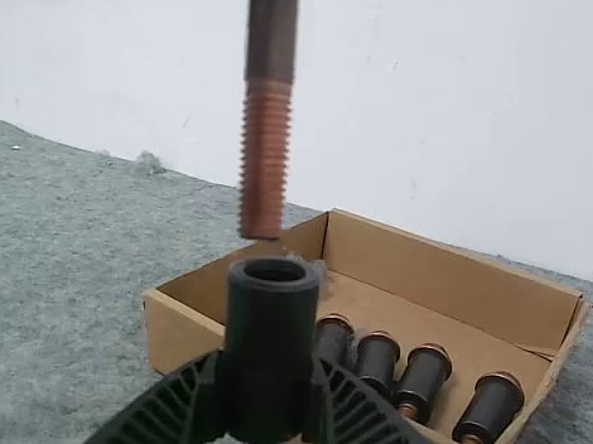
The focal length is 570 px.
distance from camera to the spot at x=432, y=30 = 0.404 m
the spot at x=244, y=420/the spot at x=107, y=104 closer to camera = The spot at x=244, y=420
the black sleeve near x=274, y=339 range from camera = 0.109 m
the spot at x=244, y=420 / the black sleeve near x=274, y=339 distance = 0.020 m
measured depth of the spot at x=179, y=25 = 0.501 m
